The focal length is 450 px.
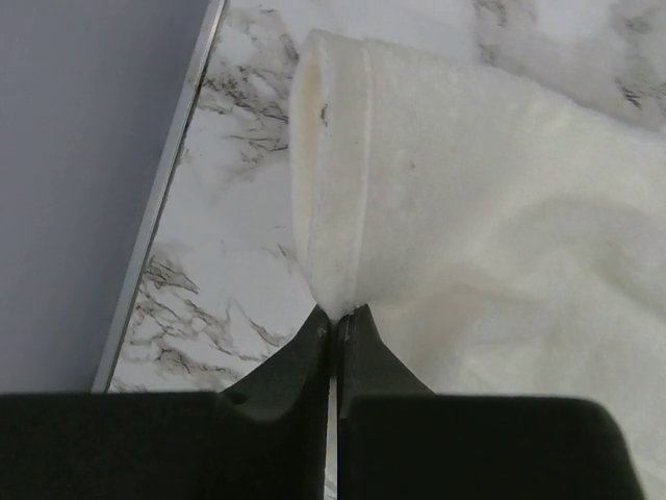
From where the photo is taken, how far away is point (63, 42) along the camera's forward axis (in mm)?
233

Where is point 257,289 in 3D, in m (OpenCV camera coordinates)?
(-0.044, 0.023, 0.268)

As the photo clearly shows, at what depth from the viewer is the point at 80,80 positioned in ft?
0.818

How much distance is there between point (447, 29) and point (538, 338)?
0.153m

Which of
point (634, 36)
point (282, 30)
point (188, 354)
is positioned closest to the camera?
point (634, 36)

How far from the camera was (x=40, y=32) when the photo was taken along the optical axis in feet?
0.726

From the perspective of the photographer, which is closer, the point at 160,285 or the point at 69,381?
the point at 160,285

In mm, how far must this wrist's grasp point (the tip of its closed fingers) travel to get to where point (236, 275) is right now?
136

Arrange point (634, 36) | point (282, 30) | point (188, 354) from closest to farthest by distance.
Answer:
point (634, 36) < point (282, 30) < point (188, 354)

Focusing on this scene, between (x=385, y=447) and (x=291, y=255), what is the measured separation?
0.228 meters

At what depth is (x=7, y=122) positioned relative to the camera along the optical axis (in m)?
0.228

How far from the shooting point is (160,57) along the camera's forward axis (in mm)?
278

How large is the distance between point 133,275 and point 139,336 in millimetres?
41

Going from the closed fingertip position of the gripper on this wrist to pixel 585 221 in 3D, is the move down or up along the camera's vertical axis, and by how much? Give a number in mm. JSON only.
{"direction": "up", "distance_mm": 33}

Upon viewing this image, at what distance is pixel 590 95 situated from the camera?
194 mm

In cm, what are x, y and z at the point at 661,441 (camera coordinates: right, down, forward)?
(15.1, 8.8, 19.5)

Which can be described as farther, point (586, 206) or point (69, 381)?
point (69, 381)

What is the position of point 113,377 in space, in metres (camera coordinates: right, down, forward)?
(-0.151, 0.089, 0.320)

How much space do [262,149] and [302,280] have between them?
0.251ft

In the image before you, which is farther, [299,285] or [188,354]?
[188,354]

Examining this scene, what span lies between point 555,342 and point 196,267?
20.6cm

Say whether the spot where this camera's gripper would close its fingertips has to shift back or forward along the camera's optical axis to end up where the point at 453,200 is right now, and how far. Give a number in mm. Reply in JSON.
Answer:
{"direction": "forward", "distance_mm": 40}

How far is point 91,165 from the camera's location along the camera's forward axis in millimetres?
278

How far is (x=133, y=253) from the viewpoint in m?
0.309

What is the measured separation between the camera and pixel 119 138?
28.4 centimetres

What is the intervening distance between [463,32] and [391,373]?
18.4 cm

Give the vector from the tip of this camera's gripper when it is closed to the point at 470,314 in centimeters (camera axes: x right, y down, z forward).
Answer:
(6.2, 0.9, 5.7)
